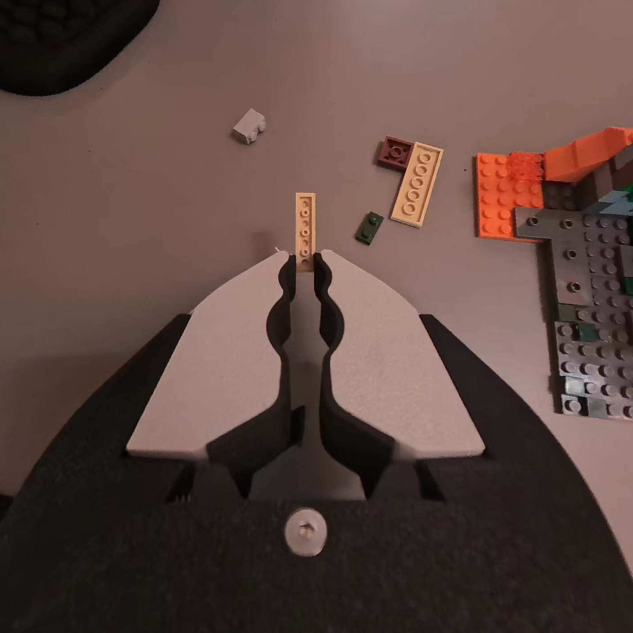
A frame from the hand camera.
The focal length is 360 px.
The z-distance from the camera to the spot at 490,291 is 176mm.
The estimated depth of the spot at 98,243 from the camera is 178mm.
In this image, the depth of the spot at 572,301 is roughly 169mm.
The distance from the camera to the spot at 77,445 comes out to 66mm.
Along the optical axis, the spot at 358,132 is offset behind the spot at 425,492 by 127mm.
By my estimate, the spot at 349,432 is 72mm from the camera.
